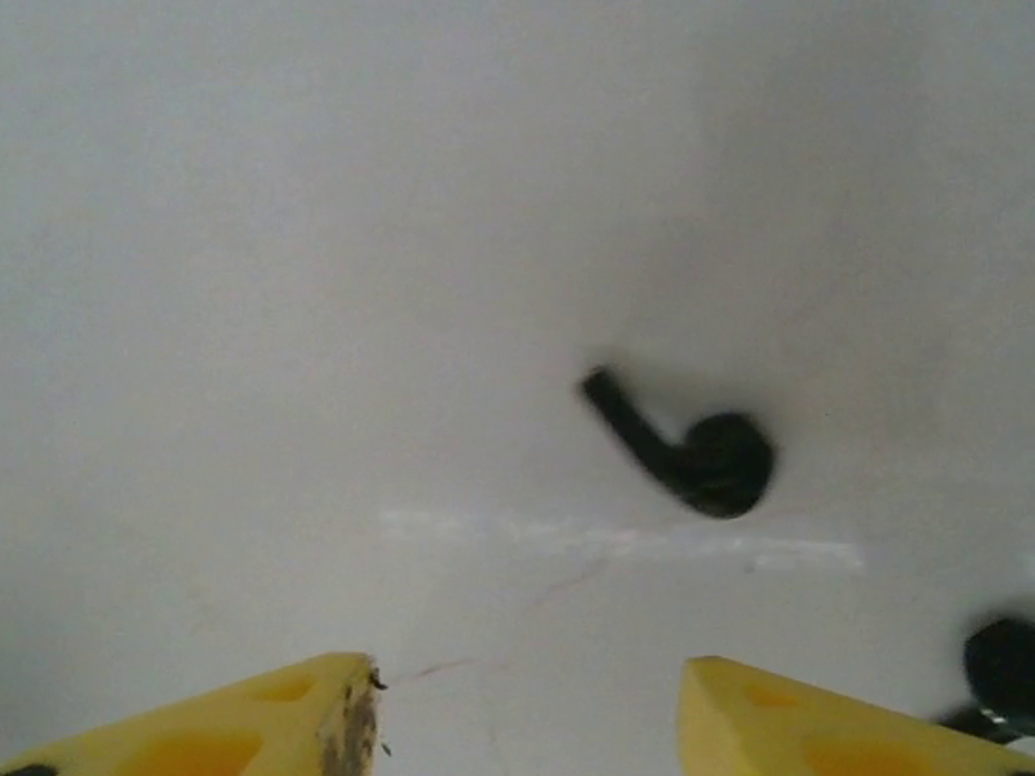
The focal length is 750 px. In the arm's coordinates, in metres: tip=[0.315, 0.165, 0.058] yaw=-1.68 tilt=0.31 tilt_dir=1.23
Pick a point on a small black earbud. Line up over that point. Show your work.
Small black earbud: at (717, 473)
Going straight down, the gripper lands at: (601, 520)
Offset right in the image ≈ 0.018 m
Offset up in the image ≈ 0.015 m
Image right, in the arm's axes = (cos(yaw), sin(yaw)) = (cos(-1.68), sin(-1.68)) = (-0.109, -0.994)
Image up, in the arm's axes = (-sin(yaw), cos(yaw)) = (0.994, -0.109)
Move = offset right * image right + offset up * image up = 0.018 * (-0.109, -0.994) + 0.015 * (0.994, -0.109) = (0.013, -0.020) m
New position = tip + move = (0.315, 0.165) + (0.013, -0.020) = (0.328, 0.145) m
Distance to move = sqrt(0.013^2 + (-0.020)^2) = 0.024 m
Already lined up (within 0.02 m)? 0.024 >= 0.02, so no
